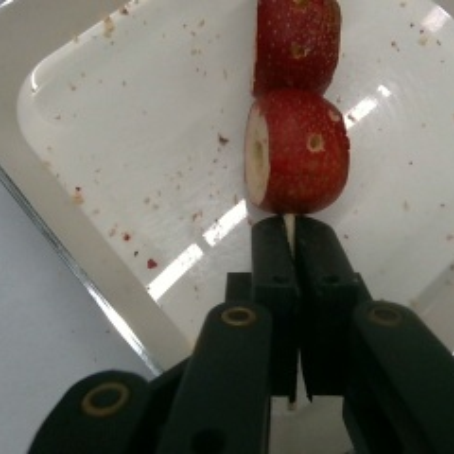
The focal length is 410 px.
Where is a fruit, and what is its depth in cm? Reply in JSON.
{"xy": [297, 140], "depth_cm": 8.6}
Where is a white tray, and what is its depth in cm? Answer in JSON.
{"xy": [103, 99], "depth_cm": 12.7}
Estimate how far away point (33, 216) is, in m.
0.099
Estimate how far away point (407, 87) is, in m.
0.131
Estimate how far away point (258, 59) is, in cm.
9.7
